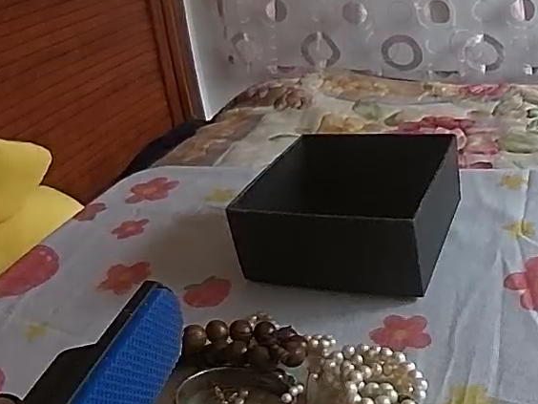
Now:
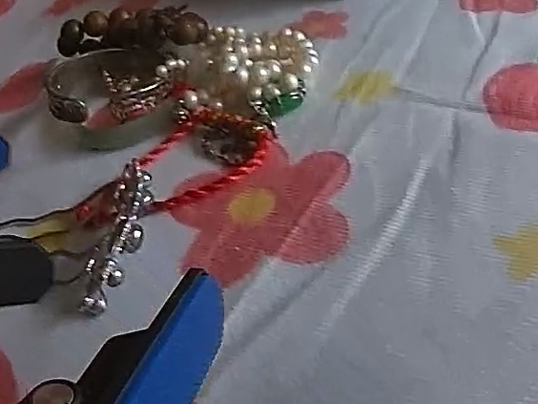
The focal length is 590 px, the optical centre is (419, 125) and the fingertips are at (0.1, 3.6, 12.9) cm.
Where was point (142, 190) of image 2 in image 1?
out of view
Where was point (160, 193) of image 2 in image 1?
out of view
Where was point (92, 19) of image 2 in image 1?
[191, 333]
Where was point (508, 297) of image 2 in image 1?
out of view
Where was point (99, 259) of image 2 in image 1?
out of view
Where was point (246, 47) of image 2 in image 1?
[356, 370]
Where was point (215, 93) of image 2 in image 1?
out of view
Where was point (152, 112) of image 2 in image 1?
out of view
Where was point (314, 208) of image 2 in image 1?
out of view
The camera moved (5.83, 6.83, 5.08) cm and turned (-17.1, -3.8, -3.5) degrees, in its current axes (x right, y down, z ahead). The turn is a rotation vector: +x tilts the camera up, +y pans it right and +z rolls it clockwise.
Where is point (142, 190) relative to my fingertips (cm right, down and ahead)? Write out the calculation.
Same point in image 1: out of view, so can't triangulate
Depth by eye ≈ 19.3 cm
Right of the camera ≈ -9.9 cm
Down from the camera ≈ 2.3 cm
Offset = (right, down, depth) − fingertips = (-9.9, 2.3, 19.3) − (0.1, 3.6, 12.9) = (-10.0, -1.3, 6.4) cm
Between the fingers? no
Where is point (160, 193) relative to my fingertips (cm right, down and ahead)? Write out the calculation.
Same point in image 1: out of view, so can't triangulate
Depth by eye ≈ 20.1 cm
Right of the camera ≈ -9.5 cm
Down from the camera ≈ 2.5 cm
Offset = (right, down, depth) − fingertips = (-9.5, 2.5, 20.1) − (0.1, 3.6, 12.9) = (-9.6, -1.1, 7.2) cm
Between the fingers? no
